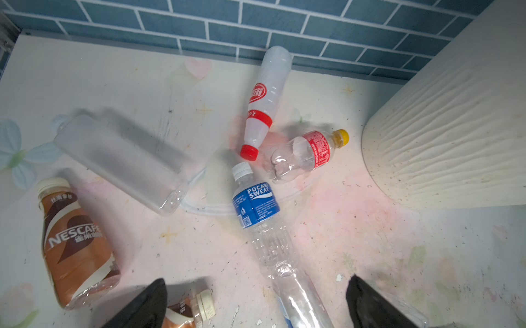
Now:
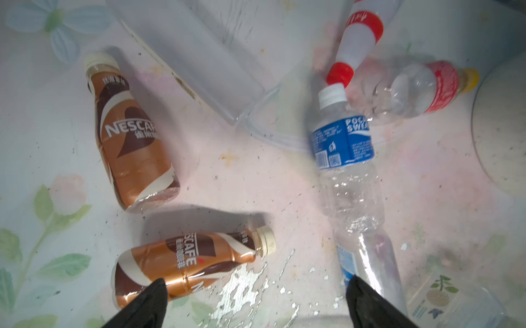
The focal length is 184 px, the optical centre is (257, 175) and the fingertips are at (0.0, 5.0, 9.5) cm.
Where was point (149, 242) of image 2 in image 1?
out of view
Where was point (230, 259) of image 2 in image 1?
out of view
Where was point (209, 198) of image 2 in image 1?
[153, 275]
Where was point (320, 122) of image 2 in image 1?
[234, 192]
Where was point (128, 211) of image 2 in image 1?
[70, 309]
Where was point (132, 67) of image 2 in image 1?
[81, 180]
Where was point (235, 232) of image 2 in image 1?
[177, 303]
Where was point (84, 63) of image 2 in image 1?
[37, 189]
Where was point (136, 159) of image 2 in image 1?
[75, 260]
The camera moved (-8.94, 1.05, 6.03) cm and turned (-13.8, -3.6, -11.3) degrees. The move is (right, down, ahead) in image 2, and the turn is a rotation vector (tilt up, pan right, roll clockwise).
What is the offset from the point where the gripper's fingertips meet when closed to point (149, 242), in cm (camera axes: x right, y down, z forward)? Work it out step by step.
Same point in image 1: out of view, so can't triangulate
Depth ≈ 22.7 cm
Right of the camera ≈ -13.2 cm
Down from the camera ≈ 7.6 cm
Offset = (right, down, depth) − fingertips = (-13.2, 7.6, 22.7) − (0.0, 5.0, 9.5) = (-13.2, 2.6, 13.2) cm
Would closing now pinch that exact spot? no
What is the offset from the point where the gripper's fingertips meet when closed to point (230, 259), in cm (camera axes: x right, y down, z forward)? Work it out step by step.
Same point in image 1: out of view, so can't triangulate
Depth ≈ 20.1 cm
Right of the camera ≈ -2.9 cm
Down from the camera ≈ 8.6 cm
Offset = (right, down, depth) − fingertips = (-2.9, 8.6, 20.1) − (0.0, 5.0, 9.5) = (-2.9, 3.6, 10.6) cm
Would closing now pinch that exact spot? no
